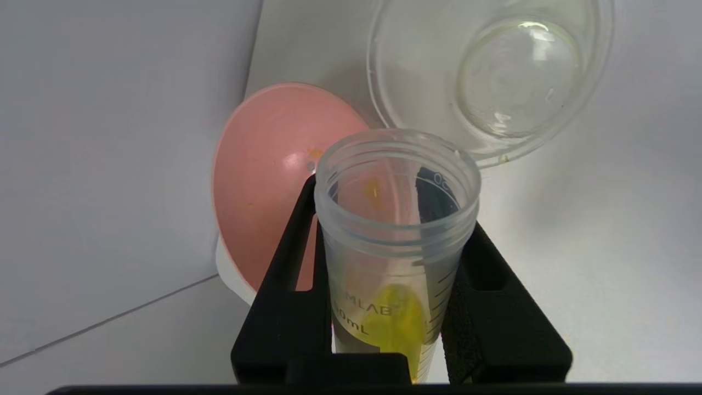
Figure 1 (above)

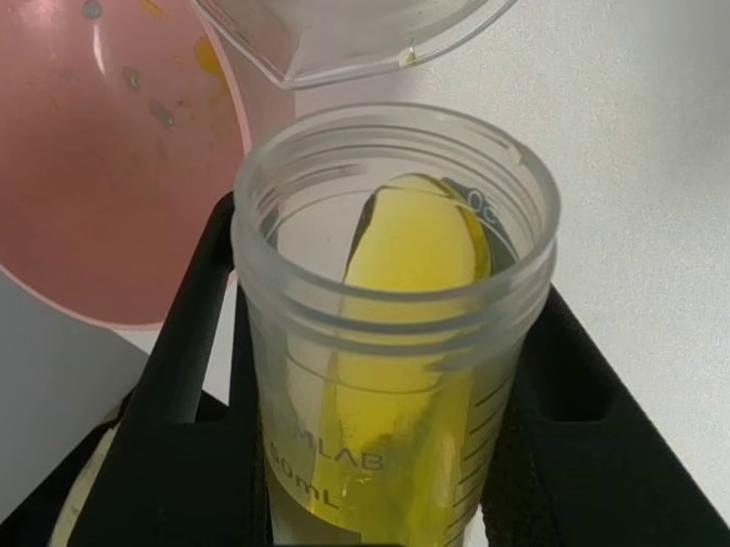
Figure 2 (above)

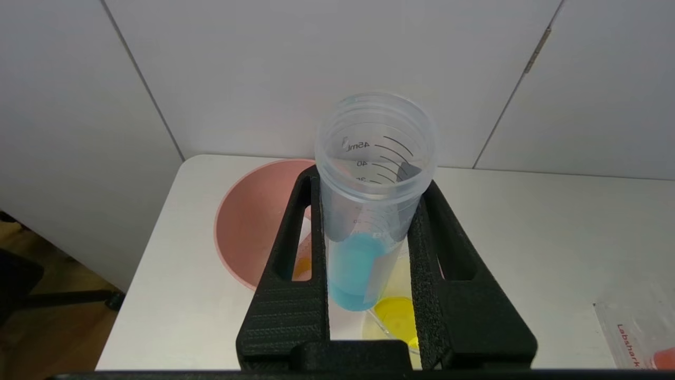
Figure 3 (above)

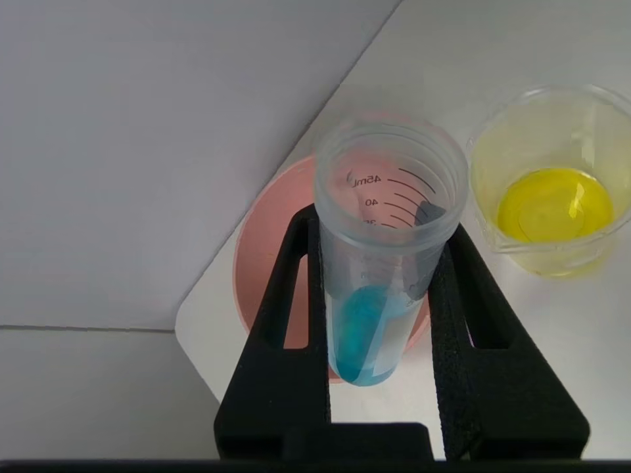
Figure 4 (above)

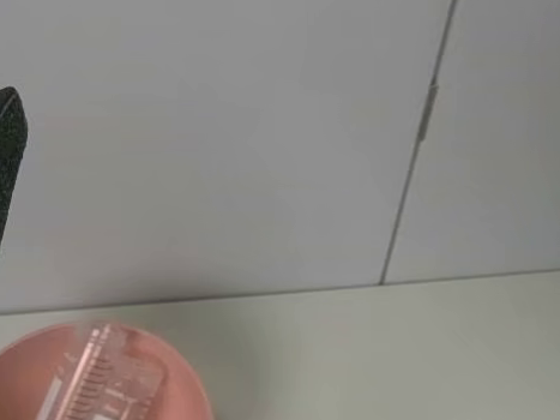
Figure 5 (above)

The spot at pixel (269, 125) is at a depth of 47.7 cm.
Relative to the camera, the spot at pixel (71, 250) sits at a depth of 53.3 cm.
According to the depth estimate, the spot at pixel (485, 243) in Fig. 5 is 60.5 cm from the camera.
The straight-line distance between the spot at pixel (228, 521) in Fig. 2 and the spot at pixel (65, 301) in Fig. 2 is 19.9 cm.
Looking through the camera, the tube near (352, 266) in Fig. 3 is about 12.6 cm away.
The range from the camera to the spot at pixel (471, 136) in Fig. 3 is 41.7 cm.
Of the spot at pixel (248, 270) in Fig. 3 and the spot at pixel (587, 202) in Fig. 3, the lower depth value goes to the spot at pixel (248, 270) in Fig. 3.
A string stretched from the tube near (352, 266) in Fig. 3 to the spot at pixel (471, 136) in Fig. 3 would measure 34.6 cm.
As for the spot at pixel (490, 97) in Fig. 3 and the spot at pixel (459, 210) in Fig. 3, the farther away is the spot at pixel (459, 210) in Fig. 3.
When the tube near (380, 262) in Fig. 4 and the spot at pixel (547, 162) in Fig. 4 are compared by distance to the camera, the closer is the tube near (380, 262) in Fig. 4.
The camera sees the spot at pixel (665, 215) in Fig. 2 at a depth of 22.6 cm.
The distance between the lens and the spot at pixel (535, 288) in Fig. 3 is 37.2 cm.
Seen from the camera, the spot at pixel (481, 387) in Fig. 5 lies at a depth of 57.0 cm.
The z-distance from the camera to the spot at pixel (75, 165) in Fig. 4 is 27.5 cm.
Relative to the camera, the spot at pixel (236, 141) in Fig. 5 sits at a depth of 48.2 cm.
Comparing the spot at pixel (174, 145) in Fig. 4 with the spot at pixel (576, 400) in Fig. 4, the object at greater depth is the spot at pixel (174, 145) in Fig. 4.
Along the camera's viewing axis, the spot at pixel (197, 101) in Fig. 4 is 30.4 cm out.
